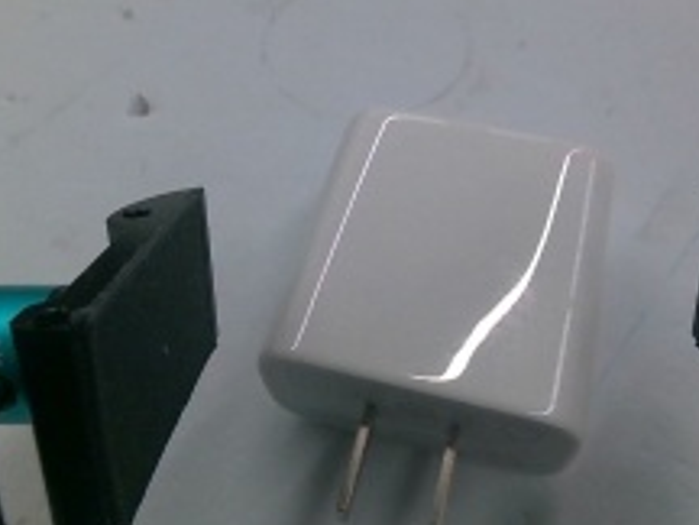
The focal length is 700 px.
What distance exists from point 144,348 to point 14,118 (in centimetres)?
10.6

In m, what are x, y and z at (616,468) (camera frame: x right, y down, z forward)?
(0.044, 0.034, 0.114)

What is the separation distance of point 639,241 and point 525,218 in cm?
4.0

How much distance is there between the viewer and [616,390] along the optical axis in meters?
0.120

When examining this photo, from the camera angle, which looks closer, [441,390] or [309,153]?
[441,390]

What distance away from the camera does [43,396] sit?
7.0 centimetres

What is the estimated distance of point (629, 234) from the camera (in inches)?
5.33

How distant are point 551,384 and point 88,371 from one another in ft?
0.192

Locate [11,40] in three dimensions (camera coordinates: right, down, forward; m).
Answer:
(-0.083, -0.055, 0.175)

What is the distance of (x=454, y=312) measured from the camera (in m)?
0.100

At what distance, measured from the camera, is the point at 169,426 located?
0.286 ft

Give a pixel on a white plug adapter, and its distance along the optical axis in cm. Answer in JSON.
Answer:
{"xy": [448, 280], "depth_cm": 10.3}

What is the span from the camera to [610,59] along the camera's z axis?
0.159m

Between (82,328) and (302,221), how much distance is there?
7.7 cm

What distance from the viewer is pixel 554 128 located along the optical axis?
15.0 cm

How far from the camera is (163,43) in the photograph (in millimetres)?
171

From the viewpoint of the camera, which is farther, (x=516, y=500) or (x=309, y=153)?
(x=309, y=153)

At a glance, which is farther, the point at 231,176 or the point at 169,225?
the point at 231,176
